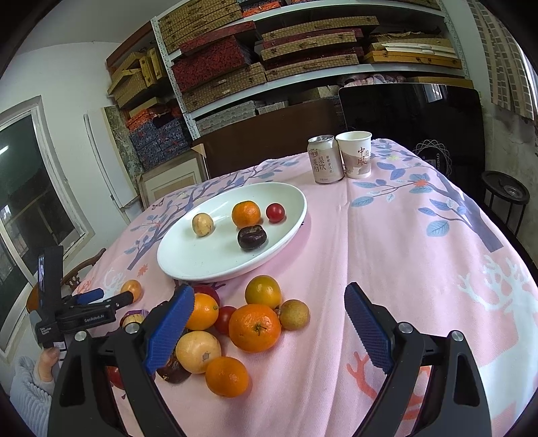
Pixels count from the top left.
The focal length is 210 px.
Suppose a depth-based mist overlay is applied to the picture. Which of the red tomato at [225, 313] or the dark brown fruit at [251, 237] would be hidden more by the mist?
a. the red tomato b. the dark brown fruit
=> b. the dark brown fruit
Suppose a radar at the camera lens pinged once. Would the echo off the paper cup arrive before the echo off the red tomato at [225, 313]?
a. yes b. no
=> b. no
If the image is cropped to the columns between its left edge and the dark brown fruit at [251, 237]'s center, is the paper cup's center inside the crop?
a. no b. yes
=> a. no
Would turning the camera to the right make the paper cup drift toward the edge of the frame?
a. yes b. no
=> b. no
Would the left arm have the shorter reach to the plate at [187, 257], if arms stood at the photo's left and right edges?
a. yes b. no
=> a. yes
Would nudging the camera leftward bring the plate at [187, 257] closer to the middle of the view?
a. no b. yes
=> b. yes
